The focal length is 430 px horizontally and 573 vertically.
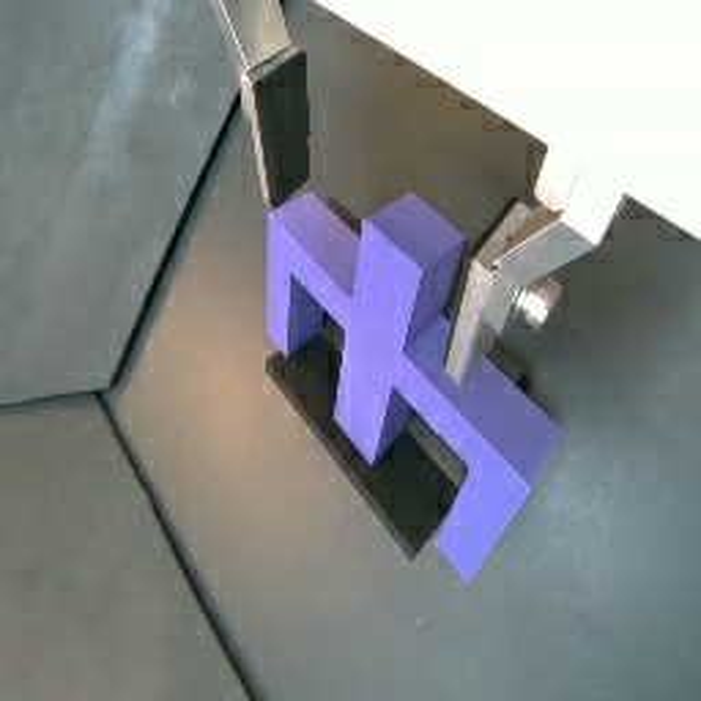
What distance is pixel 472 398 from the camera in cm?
17.3

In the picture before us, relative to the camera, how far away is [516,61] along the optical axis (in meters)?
0.060

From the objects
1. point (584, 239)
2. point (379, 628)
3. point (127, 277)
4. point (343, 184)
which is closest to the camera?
point (584, 239)

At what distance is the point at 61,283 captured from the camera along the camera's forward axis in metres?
0.345

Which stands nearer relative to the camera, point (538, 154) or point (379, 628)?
point (538, 154)

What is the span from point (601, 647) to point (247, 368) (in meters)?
0.242

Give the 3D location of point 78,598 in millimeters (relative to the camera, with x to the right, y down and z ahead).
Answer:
(-189, 133, 303)

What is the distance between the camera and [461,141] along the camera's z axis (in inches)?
9.88

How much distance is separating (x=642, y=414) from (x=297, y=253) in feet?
0.575

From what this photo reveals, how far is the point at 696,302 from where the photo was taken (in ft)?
0.636

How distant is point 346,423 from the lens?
23.4 cm

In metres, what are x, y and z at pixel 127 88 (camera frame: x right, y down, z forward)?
(-0.161, -0.146, 0.317)

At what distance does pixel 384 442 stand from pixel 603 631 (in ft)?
0.403

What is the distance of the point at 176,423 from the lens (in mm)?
344

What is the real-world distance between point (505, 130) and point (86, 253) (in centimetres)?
31.8

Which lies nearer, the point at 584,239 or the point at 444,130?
the point at 584,239

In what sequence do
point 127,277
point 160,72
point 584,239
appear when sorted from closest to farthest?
point 584,239, point 160,72, point 127,277

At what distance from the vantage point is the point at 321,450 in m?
0.280

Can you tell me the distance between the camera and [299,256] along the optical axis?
8.38 inches

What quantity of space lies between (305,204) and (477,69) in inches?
6.79

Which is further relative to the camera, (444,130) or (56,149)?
(56,149)

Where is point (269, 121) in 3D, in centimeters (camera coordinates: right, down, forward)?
(-2.5, -5.8, 14.5)

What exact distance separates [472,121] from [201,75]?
20.4cm
